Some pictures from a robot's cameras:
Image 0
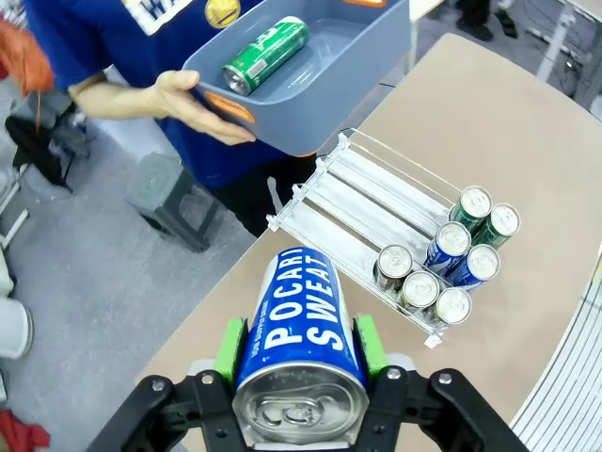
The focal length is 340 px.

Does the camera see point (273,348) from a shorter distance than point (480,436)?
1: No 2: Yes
1
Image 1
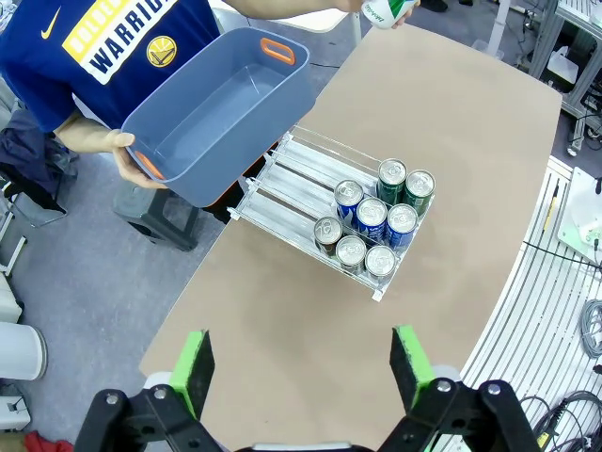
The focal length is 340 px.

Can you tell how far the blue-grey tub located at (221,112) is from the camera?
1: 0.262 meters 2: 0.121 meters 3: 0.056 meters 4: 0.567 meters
4
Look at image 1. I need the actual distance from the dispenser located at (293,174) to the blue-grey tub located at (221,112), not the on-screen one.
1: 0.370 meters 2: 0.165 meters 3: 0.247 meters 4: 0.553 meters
3
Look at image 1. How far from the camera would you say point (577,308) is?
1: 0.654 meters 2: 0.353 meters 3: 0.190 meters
1
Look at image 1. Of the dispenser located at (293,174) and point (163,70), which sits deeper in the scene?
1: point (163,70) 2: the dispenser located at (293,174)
2
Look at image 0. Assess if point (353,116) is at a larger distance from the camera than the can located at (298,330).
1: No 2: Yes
2
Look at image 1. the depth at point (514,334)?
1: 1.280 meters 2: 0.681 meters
2
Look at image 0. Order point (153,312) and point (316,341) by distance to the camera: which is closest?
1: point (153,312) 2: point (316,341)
2
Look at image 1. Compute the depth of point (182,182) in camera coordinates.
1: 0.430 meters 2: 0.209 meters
1
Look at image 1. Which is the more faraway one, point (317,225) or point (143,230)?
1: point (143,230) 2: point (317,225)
1
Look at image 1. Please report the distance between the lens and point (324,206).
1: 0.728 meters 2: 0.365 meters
1
